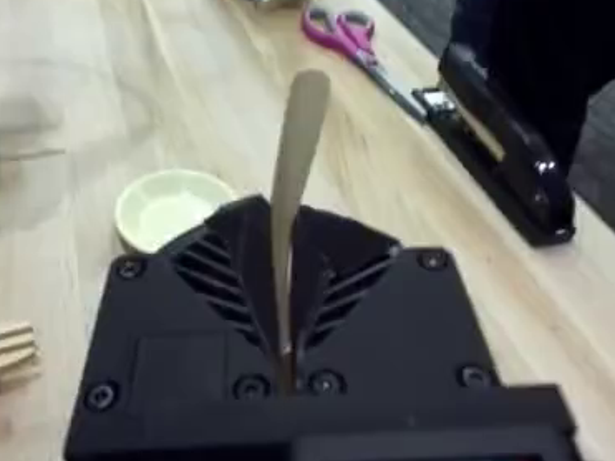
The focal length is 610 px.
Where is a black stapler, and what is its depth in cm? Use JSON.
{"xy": [499, 150], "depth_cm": 44.3}
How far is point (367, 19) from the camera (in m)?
0.646
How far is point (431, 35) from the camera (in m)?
2.622
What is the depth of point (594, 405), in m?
0.317
